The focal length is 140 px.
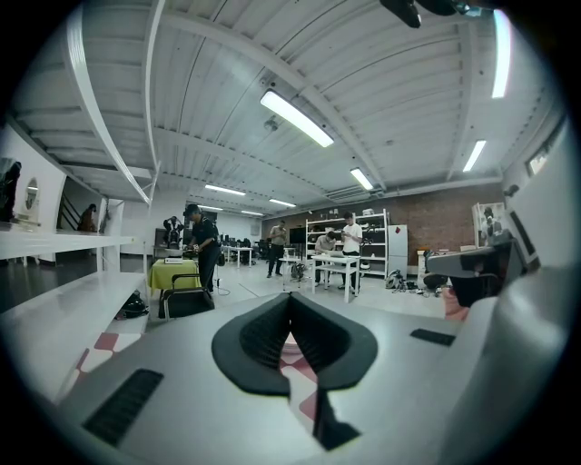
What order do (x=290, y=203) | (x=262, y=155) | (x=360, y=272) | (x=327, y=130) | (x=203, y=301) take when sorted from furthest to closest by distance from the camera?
(x=290, y=203)
(x=360, y=272)
(x=262, y=155)
(x=327, y=130)
(x=203, y=301)

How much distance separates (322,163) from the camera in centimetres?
298.2

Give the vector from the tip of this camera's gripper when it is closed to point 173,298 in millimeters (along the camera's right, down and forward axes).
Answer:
(-1086, 615, 873)

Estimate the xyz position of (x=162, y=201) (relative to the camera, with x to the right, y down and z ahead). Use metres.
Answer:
(-4.420, -0.943, 3.790)

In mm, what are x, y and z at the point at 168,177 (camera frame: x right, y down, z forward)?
(-3525, -1484, 3132)

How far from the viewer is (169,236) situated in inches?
132.03

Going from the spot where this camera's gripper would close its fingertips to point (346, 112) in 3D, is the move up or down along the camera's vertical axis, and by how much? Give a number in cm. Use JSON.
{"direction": "up", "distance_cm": 171.7}

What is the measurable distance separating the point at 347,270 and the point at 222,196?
5193mm

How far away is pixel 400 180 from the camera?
329.4cm

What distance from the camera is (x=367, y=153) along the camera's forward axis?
241.0 cm

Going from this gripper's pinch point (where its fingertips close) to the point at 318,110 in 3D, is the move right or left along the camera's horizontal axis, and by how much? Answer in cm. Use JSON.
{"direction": "right", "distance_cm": 42.1}

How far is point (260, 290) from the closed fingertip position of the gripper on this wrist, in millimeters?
2967

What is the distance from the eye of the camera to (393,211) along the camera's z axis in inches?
145.53

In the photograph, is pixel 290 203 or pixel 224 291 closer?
pixel 224 291

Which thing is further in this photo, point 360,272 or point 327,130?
point 360,272

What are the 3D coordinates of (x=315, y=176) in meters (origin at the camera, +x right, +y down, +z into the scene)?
(0.771, -1.440, 3.667)

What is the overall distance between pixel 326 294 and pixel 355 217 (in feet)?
8.733

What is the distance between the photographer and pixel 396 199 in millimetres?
3652

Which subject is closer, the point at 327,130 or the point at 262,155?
the point at 327,130

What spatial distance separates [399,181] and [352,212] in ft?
6.157

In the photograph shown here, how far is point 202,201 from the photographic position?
521.1cm

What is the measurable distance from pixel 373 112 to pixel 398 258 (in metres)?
3.458

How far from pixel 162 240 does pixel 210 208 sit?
230.7cm

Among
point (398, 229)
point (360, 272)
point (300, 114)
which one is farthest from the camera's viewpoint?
point (360, 272)

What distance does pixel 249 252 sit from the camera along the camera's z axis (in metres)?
5.434

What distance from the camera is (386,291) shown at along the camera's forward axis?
7.741 feet

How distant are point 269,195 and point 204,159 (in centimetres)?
286.8
